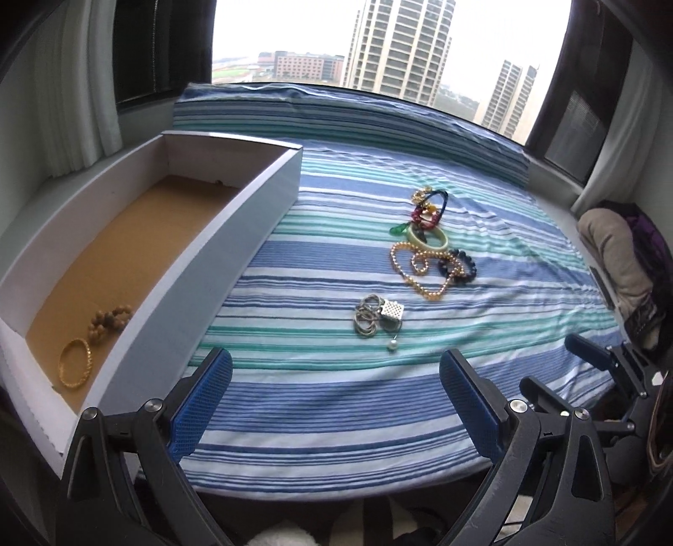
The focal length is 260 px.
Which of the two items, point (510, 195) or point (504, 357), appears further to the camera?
point (510, 195)

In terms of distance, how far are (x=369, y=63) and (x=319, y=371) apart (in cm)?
88.9

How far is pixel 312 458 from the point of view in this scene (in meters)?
0.198

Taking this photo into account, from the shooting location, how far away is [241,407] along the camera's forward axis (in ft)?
0.719

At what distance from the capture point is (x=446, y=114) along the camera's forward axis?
0.707 m

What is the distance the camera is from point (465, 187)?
0.610 metres

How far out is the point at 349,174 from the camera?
537mm

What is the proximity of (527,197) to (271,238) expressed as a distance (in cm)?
90.3

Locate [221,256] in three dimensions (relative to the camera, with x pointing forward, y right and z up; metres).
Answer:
(0.252, -0.117, 0.022)

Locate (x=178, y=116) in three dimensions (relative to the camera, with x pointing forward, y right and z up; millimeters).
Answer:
(542, -449, 466)

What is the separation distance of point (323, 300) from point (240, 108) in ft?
1.984

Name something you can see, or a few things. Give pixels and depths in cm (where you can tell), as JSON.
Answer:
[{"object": "pale green bangle", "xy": [428, 239]}, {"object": "striped cloth", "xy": [336, 403], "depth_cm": 23.8}, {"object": "gold bead necklace", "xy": [420, 269]}, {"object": "dark bead bracelet", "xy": [460, 266]}, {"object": "wooden bead bracelet", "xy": [108, 321]}, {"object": "gold bangle", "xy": [74, 368]}]

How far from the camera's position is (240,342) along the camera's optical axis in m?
0.263

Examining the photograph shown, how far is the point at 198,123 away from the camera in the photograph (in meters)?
0.568

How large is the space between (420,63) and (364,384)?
952 mm

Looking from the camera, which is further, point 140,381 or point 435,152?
point 435,152

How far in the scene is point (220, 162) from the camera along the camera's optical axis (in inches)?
16.00

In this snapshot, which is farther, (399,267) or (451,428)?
(399,267)
